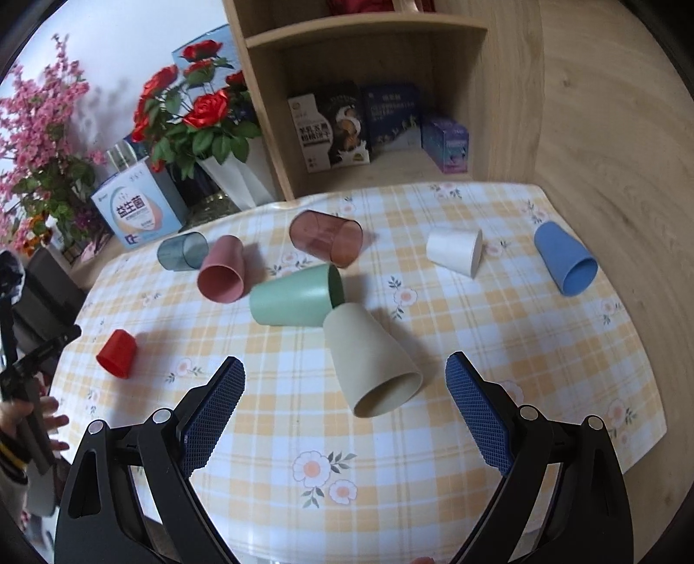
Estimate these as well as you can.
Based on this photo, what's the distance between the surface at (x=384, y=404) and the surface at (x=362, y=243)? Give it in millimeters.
252
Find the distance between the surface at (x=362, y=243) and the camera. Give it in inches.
16.4
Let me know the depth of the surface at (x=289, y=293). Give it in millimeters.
294
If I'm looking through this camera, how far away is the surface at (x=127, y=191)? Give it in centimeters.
52.6
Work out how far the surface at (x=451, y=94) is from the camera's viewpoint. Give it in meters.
0.496
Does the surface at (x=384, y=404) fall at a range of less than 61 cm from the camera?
Yes
